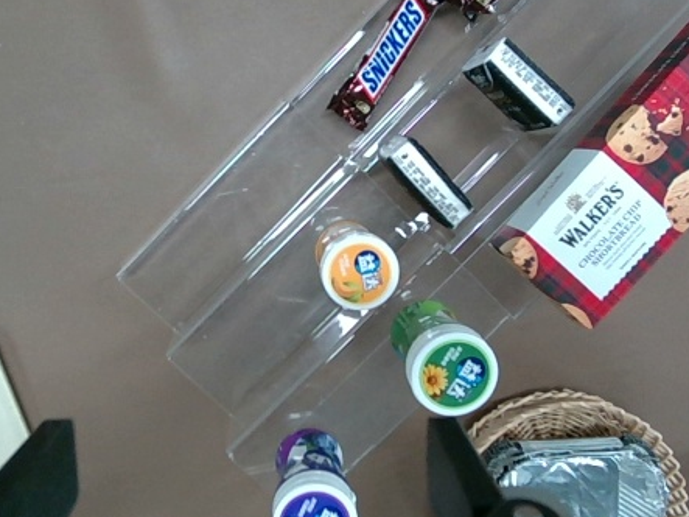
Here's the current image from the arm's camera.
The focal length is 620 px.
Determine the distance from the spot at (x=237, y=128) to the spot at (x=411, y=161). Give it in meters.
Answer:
0.186 m
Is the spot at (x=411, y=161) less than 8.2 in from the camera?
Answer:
no
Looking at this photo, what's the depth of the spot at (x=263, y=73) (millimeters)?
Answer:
544 mm
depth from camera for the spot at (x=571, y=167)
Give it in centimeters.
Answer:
43.2 cm
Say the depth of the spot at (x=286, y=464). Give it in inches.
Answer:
17.5 in
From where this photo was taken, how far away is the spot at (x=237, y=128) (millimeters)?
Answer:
550 mm
